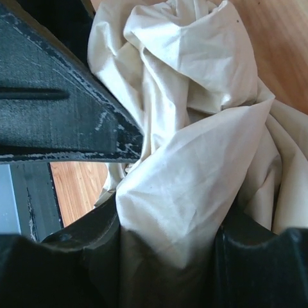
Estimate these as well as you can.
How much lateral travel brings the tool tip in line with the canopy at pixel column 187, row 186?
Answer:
1.2 cm right
